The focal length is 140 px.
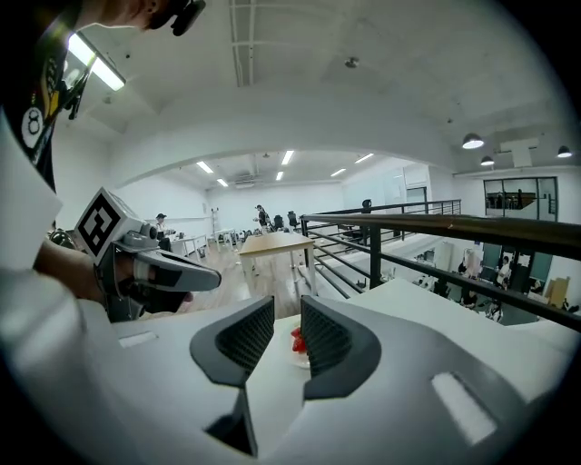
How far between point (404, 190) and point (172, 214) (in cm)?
812.6

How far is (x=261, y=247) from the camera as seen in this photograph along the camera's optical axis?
4.860ft

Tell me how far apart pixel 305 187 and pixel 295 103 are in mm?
3848

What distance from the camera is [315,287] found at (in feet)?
5.126

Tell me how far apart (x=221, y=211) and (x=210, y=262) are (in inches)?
104.84

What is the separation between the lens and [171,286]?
0.122m

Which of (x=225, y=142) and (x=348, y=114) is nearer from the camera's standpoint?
(x=225, y=142)

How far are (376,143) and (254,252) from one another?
3087mm

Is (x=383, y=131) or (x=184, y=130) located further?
(x=383, y=131)

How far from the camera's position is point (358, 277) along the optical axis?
2.282 meters

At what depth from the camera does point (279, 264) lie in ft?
9.609

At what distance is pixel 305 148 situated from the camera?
211.2cm

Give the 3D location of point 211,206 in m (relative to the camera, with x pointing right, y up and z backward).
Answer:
(-3.399, 0.993, -5.413)

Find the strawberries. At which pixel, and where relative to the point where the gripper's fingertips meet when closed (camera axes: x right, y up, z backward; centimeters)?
(297, 341), offset (2.4, -21.7, -16.5)

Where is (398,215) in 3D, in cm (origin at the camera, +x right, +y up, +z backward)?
(51.9, 6.5, -54.5)

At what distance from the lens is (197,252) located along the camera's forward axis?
3860 mm

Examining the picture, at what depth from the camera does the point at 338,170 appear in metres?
5.572
